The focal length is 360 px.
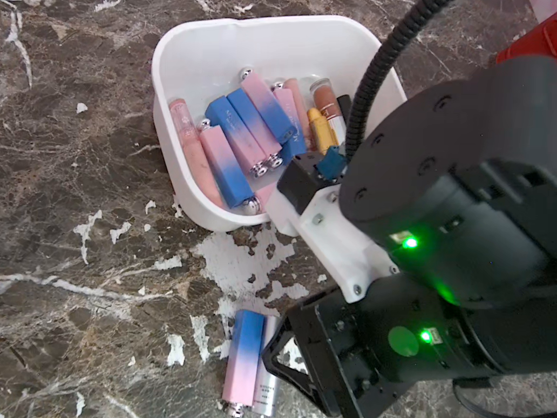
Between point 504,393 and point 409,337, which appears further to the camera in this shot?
point 504,393

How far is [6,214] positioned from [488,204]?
296mm

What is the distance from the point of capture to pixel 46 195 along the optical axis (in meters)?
0.264

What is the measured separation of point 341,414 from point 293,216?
112 mm

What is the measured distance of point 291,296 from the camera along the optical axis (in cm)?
34.3

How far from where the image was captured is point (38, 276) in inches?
9.57

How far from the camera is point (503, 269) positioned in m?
0.135

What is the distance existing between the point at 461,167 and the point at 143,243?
24.3 cm

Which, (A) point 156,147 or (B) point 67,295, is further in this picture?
(A) point 156,147

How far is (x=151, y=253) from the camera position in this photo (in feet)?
0.957

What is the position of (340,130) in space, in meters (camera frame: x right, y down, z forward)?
(0.059, -0.074, 0.407)

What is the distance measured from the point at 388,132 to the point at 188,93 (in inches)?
9.74

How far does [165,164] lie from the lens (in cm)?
32.4

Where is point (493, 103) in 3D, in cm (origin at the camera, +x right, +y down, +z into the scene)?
(5.9, -2.7, 12.1)

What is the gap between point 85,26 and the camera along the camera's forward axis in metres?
0.326

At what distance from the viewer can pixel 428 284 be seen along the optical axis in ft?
0.496

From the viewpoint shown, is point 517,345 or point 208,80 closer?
point 517,345

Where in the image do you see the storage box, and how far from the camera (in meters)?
(262, 27), 0.342 meters
